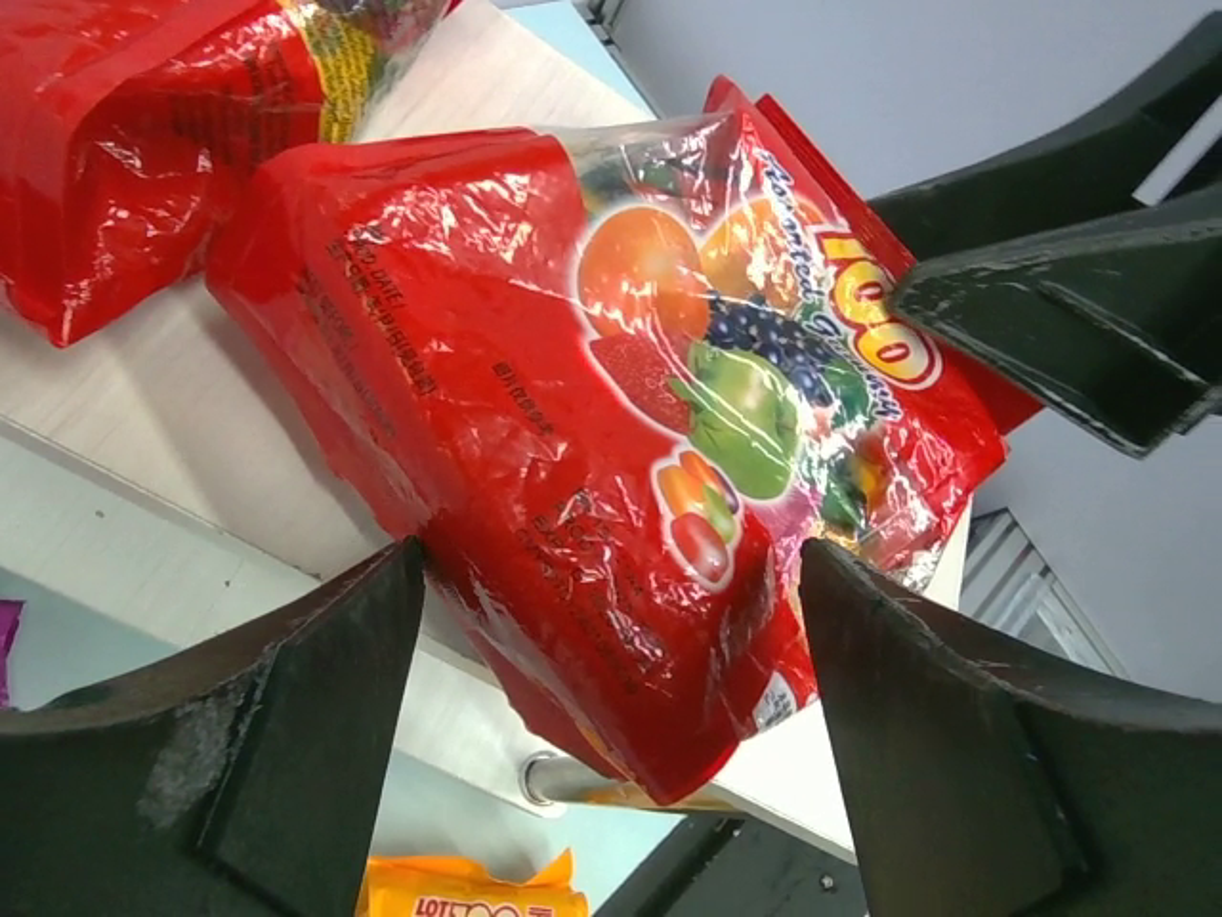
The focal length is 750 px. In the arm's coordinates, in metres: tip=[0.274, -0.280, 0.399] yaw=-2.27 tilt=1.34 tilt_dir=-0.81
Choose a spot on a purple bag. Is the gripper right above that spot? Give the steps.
Purple bag: at (10, 610)
Spot straight below the gripper: (608, 553)
Error right in the image: about -0.192 m
Error up in the image: about 0.051 m (as if seen from straight overhead; perspective puts the point's pixel below the landing spot)
Image right, in the arm's axes = (cos(yaw), sin(yaw)) = (cos(-2.27), sin(-2.27)) = (-0.644, -0.765)
Image up, in the arm's axes = (-sin(yaw), cos(yaw)) = (0.765, -0.644)
Move = error right * image right + error up * image up = -0.192 * (-0.644, -0.765) + 0.051 * (0.765, -0.644) = (0.163, 0.114) m
New position = tip + move = (0.274, -0.280) + (0.163, 0.114) = (0.437, -0.166) m
Length of the move = sqrt(0.163^2 + 0.114^2) = 0.199 m
Lined up (within 0.02 m)? 0.199 >= 0.02, so no
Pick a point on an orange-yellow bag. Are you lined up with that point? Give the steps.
Orange-yellow bag: at (409, 887)
Spot straight below the gripper: (608, 553)
Error right in the image: about 0.027 m (as if seen from straight overhead; perspective puts the point's pixel left of the landing spot)
Error up in the image: about -0.085 m
Image right, in the arm's axes = (cos(yaw), sin(yaw)) = (cos(-2.27), sin(-2.27)) = (-0.644, -0.765)
Image up, in the arm's axes = (-sin(yaw), cos(yaw)) = (0.765, -0.644)
Move = error right * image right + error up * image up = 0.027 * (-0.644, -0.765) + (-0.085) * (0.765, -0.644) = (-0.082, 0.034) m
New position = tip + move = (0.274, -0.280) + (-0.082, 0.034) = (0.192, -0.246) m
Length of the move = sqrt((-0.082)^2 + 0.034^2) = 0.089 m
Lined up (within 0.02 m)? 0.089 >= 0.02, so no
